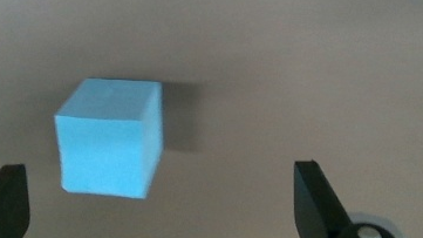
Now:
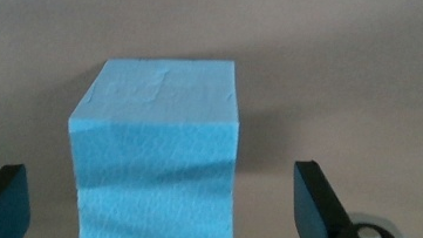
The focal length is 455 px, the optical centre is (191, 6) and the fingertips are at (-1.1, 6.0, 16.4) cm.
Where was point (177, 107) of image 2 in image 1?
[116, 110]
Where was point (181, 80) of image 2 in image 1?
[123, 93]
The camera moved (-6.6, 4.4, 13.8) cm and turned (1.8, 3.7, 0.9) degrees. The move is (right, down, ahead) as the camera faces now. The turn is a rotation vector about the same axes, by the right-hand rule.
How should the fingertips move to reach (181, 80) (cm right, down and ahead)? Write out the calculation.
Same point in image 1: (123, 93)
Lens distortion: small
Without the rotation = (123, 93) rotated by (-1.8, -3.7, -0.9) degrees = (94, 110)
Parallax in x = 94 − 181 = -87 px
Pixels from centre = 94 − 191 = -97 px
Depth = (focal length × move right − pixels from centre × move ahead) ÷ parallax = (455 × (-6.6) − (-97) × 13.8) ÷ (-87) = (-3003 − (-1338.6)) ÷ (-87) = -1664.4 ÷ (-87) = 19.1 cm
Right of the camera = (x − centre x) × depth ÷ focal length = (181 − 191) × 19.1 ÷ 455 = -0.4 cm
Down from the camera = (y − centre y) × depth ÷ focal length = (80 − 6) × 19.1 ÷ 455 = 3.1 cm
Offset = (right, down, depth) − fingertips = (-0.4, 3.1, 19.1) − (-1.1, 6.0, 16.4) = (0.7, -2.9, 2.7) cm
If I closed now, would that point be between the fingertips? no
